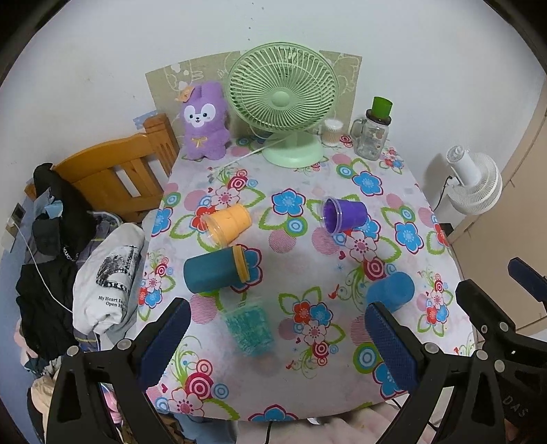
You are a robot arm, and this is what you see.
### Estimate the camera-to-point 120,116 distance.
Somewhere near 49.2 cm.

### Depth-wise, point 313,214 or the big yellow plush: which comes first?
I'd need a view that shows the big yellow plush, and this one doesn't.

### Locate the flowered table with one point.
309,212

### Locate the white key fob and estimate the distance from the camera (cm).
I can't answer that: there isn't a white key fob in the photo.

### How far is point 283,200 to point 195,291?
~27.2 cm

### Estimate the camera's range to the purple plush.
The camera is 49.8 cm from the purple plush.

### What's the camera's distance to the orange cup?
It's 37.8 cm away.

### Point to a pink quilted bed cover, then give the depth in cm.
I don't see the pink quilted bed cover anywhere in the frame.

